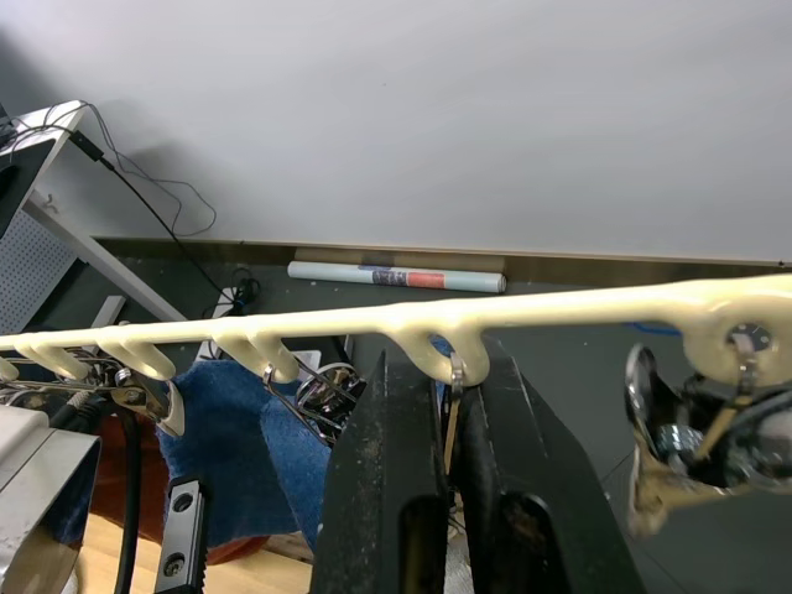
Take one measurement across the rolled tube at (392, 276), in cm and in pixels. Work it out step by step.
True span ≈ 59.6 cm
Endpoints: (287, 271), (504, 283)
Span in the image = √((504 − 287)² + (283 − 271)²) = 217 px
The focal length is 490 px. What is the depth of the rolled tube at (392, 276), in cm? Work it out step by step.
Depth = focal length × true span / span in the image = 490 × 59.6 / 217 = 134.6 cm
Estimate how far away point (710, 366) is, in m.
0.07
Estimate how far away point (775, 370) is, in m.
0.07
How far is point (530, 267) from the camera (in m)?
1.17
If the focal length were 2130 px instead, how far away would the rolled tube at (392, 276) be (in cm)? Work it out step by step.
Depth = focal length × true span / span in the image = 2130 × 59.6 / 217 = 585.0 cm
